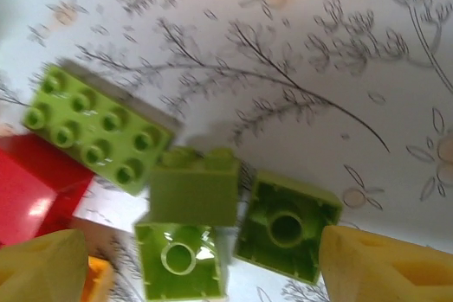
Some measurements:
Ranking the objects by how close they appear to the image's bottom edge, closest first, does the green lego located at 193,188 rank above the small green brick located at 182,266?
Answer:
No.
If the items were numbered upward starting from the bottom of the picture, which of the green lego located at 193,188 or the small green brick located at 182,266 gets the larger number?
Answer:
The green lego.
